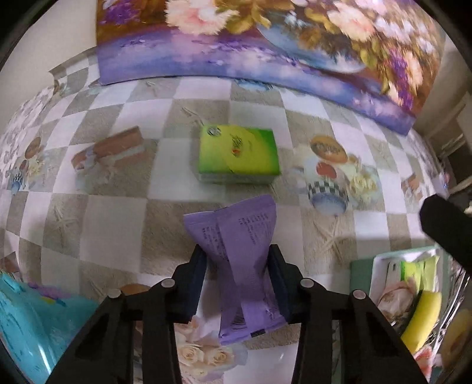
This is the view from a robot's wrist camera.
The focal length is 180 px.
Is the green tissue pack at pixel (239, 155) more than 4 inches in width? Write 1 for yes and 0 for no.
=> 0
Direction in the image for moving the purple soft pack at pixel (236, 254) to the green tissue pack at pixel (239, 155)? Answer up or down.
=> up
